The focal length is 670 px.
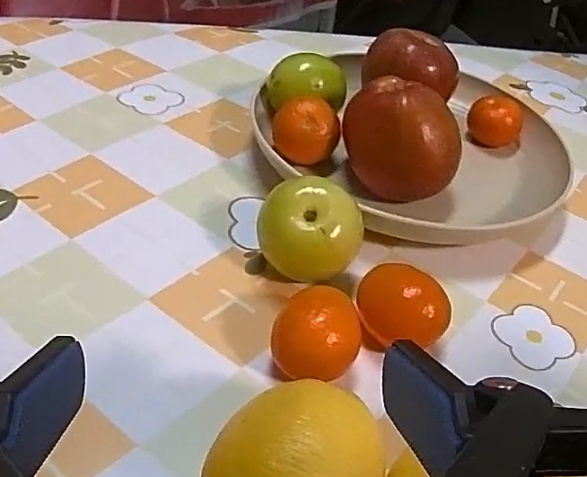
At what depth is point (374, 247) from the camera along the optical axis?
339mm

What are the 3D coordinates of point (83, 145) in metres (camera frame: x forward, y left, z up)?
(0.376, 0.122, 0.053)

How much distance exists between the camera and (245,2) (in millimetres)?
1217

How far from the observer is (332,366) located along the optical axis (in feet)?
0.830

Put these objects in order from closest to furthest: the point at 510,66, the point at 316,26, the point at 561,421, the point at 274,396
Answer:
the point at 561,421, the point at 274,396, the point at 510,66, the point at 316,26

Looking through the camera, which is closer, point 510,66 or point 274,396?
point 274,396

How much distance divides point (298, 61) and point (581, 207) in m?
0.197

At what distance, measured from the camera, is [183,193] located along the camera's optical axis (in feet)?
1.159

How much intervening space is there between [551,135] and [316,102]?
158mm

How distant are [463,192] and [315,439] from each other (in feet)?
0.758

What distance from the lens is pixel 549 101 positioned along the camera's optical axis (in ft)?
1.656

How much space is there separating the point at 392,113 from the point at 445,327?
0.117m

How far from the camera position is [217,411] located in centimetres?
25.0

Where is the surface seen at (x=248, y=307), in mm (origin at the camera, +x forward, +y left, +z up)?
(295, 20, -31)

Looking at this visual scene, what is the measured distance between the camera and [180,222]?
1.097ft

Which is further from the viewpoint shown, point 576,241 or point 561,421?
point 576,241

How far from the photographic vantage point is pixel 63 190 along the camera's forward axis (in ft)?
1.119
